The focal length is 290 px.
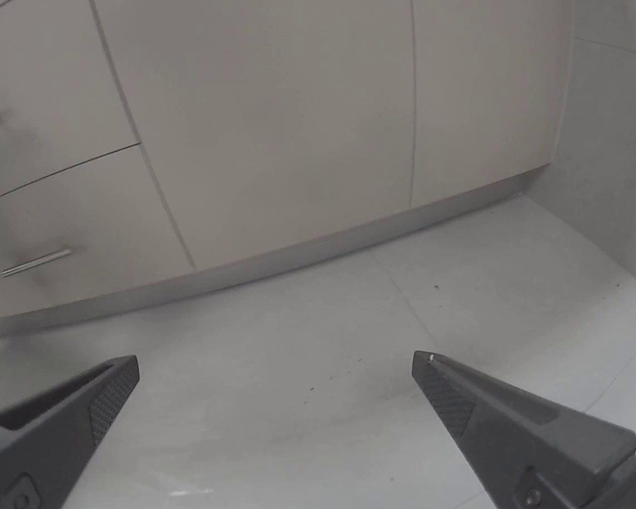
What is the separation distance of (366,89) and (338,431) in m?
0.45

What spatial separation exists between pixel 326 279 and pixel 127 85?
453 mm

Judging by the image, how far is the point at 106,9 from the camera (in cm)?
18.3

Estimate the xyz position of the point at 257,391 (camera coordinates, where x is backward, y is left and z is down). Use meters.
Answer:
(-0.404, 0.083, 0.202)

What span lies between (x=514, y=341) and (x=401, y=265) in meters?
0.24

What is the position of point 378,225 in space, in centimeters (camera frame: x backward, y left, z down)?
(-58.5, -12.4, -5.7)

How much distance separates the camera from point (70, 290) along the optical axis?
15.00 inches

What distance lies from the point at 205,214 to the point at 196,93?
168 millimetres

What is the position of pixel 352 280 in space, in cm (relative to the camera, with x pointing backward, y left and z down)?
(-55.3, -6.6, 4.9)

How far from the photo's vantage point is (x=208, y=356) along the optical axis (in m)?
0.45

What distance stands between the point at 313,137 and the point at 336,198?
106mm

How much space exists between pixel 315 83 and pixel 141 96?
0.21m

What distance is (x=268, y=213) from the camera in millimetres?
418

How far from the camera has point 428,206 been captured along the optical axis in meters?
0.60

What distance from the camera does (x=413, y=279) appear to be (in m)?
0.54

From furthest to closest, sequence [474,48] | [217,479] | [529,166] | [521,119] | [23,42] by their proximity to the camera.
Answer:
[529,166], [521,119], [474,48], [217,479], [23,42]

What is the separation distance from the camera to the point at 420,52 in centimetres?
33.4

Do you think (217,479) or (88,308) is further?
(88,308)

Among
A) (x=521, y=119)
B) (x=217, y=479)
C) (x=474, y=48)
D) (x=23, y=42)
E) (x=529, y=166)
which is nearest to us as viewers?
(x=23, y=42)

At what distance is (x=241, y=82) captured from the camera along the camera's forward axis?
290 mm

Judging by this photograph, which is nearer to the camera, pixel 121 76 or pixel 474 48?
pixel 121 76

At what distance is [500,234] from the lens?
23.68 inches
